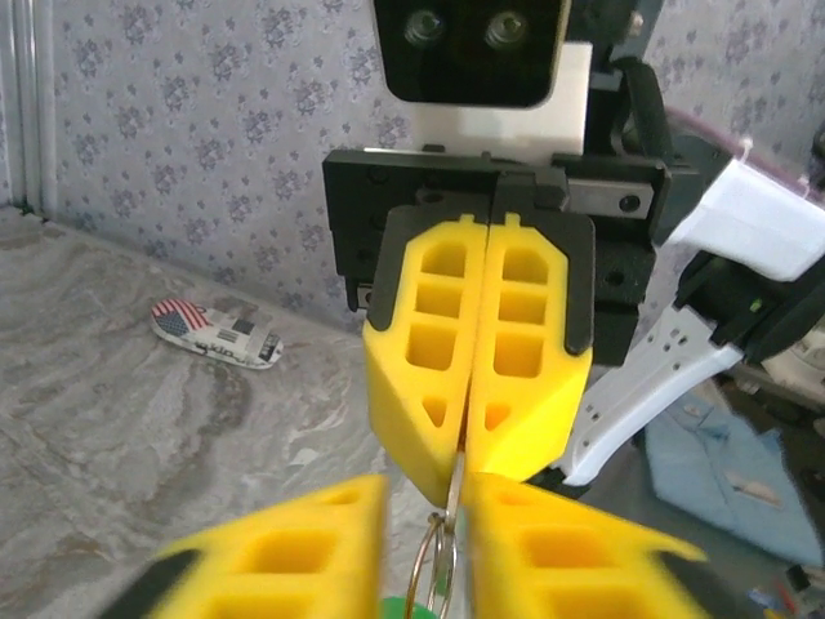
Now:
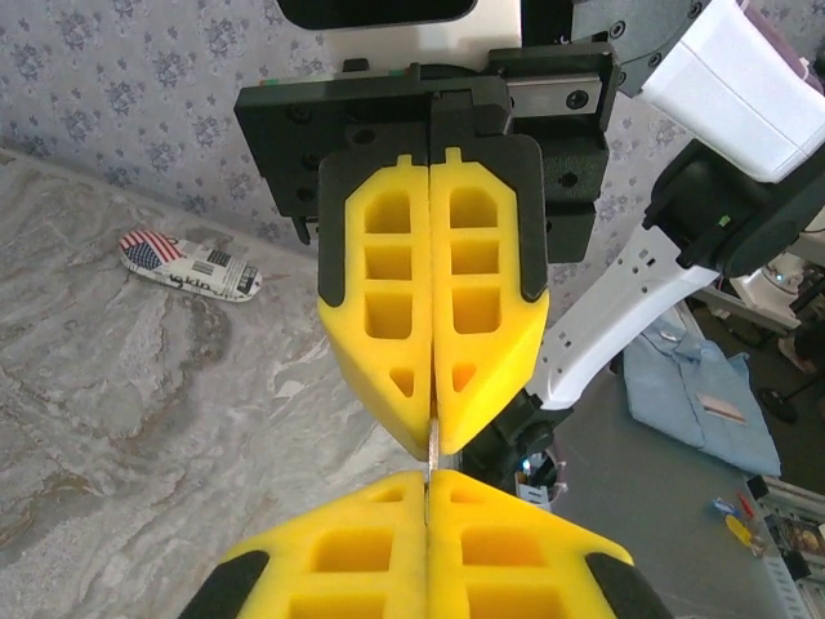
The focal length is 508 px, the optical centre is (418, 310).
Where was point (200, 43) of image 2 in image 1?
[238, 131]
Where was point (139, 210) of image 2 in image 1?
[173, 280]
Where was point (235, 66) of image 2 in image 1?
[268, 151]
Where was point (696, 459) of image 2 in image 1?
[728, 544]
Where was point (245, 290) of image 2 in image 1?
[266, 358]
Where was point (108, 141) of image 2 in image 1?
[150, 217]
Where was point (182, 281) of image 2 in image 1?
[207, 348]
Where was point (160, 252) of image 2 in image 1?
[188, 320]
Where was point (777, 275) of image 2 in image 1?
[805, 349]
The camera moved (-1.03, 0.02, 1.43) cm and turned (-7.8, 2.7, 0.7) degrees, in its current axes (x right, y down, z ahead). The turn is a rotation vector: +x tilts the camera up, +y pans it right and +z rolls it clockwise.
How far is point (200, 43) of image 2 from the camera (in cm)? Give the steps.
Same point in image 1: (238, 131)
Lens distortion: small
Without the rotation = (238, 131) rotated by (7.8, -2.7, -0.7) degrees = (196, 47)
Shift in x = 196 - 200 = -4 px, too small to triangulate
Depth ≈ 63.3 cm
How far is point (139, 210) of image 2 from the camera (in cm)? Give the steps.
Same point in image 1: (173, 280)
Lens distortion: small
Without the rotation = (173, 280) rotated by (7.8, -2.7, -0.7) degrees = (137, 211)
Shift in x = 137 - 139 = -2 px, too small to triangulate
Depth ≈ 68.1 cm
